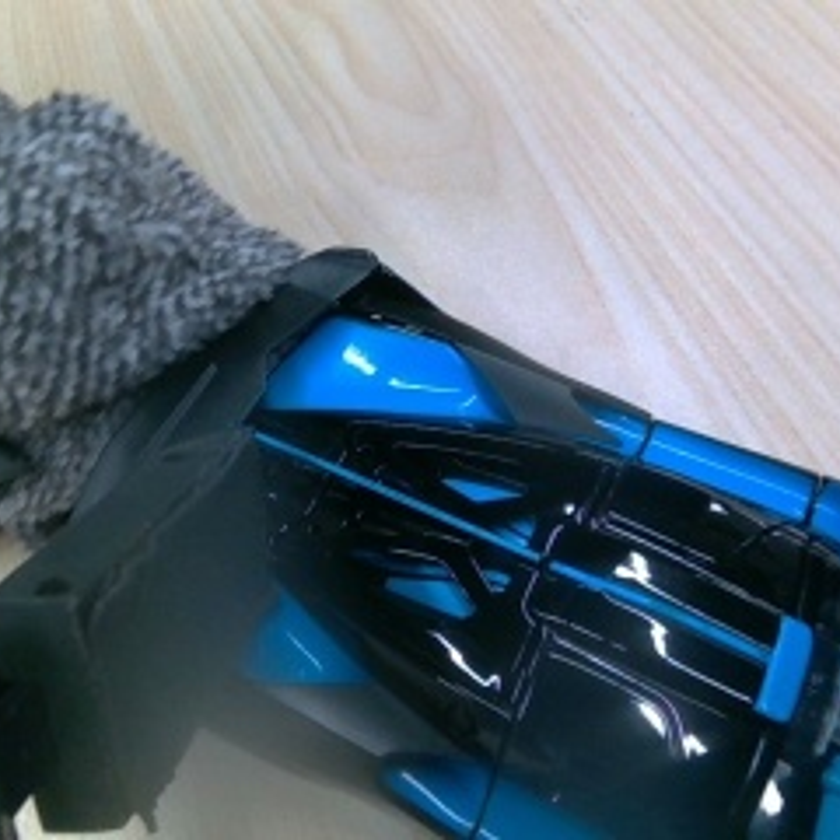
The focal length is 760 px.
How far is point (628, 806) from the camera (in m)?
0.08
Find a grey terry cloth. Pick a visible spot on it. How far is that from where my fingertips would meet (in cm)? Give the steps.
Where the fingertips would meet: pixel (576, 477), depth ≈ 11.2 cm
Grey terry cloth: pixel (26, 267), depth ≈ 9.4 cm
Ahead = object depth - fingertip depth = 9.4 - 11.2 = -1.8 cm
Right of the fingertips ≈ -7.0 cm
Down from the fingertips ≈ -2.7 cm
Straight-line distance = sqrt(ahead^2 + right^2 + down^2) = sqrt((-1.8)^2 + (-7.0)^2 + (-2.7)^2) = 7.7 cm
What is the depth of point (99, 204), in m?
0.10
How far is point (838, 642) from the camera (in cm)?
8.9
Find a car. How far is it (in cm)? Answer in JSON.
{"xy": [593, 624], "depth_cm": 8.6}
